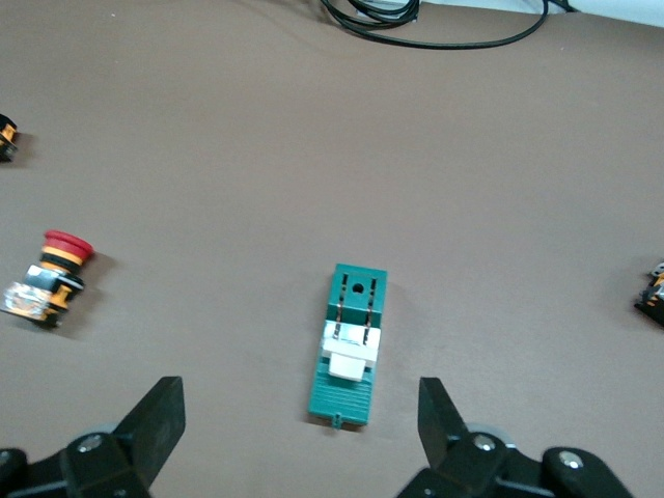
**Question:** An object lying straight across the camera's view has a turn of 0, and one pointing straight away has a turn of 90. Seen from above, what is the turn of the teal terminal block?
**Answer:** 79°

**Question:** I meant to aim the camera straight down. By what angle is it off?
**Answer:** 27°

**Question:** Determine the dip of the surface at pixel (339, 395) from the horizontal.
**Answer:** 2°

